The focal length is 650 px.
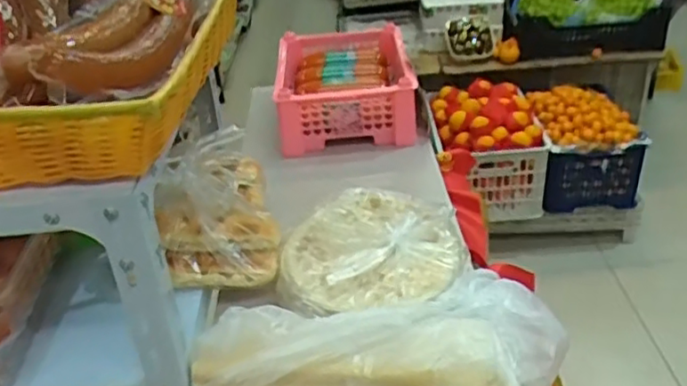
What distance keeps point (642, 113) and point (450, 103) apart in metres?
0.821

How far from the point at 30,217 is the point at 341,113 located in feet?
1.680

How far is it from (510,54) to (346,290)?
157.6cm

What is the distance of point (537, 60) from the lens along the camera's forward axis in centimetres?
210.5

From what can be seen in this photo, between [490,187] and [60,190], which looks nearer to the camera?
[60,190]

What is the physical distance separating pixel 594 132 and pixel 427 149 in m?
1.196

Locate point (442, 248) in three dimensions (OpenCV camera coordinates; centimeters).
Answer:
(10.6, 5.9, 69.5)

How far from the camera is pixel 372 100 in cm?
92.4

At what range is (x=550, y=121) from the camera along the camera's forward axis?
201.3 centimetres

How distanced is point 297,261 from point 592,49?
71.19 inches

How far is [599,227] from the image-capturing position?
7.102 feet

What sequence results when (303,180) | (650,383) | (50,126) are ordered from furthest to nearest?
(650,383)
(303,180)
(50,126)

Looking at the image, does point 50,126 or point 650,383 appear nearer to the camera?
point 50,126

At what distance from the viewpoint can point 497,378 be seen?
56.8 cm

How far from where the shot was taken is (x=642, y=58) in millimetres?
2335

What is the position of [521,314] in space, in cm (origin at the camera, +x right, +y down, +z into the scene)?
(17.3, 11.8, 63.2)

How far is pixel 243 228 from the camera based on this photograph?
710 mm

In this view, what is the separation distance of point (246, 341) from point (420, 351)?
0.161 m

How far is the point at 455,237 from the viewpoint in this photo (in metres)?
0.709

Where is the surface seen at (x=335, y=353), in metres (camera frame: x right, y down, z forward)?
(-0.008, 0.146, 0.594)

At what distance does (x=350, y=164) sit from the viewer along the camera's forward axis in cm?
95.7

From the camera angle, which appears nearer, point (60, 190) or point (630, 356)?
point (60, 190)

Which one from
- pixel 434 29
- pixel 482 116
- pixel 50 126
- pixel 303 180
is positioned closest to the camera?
pixel 50 126
